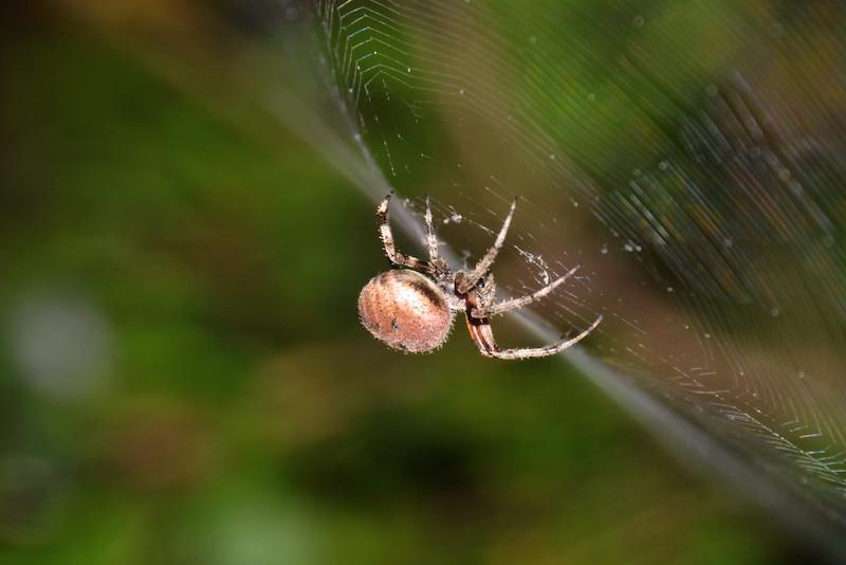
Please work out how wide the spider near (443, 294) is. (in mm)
19 millimetres

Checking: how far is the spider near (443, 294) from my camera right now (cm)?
10.1 centimetres

